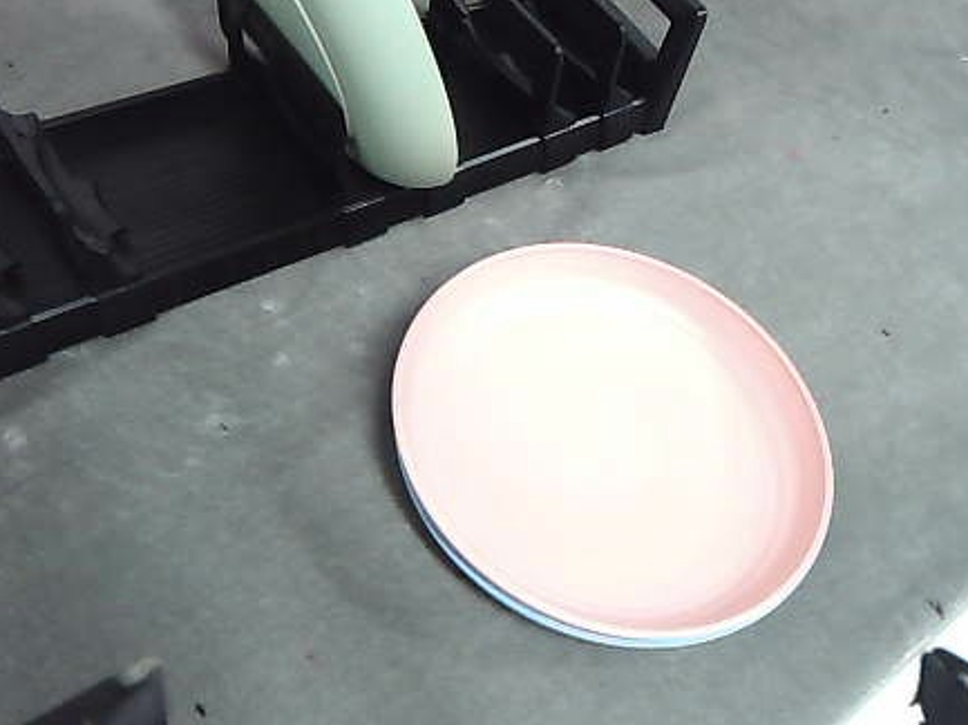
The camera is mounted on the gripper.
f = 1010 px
Suppose the black rack at (27, 240) gets bumped rightward in the photo. Does that move it toward the centre? -> Yes.
Suppose the black rack at (27, 240) gets bumped leftward in the photo. Does that move it toward the centre? -> No.
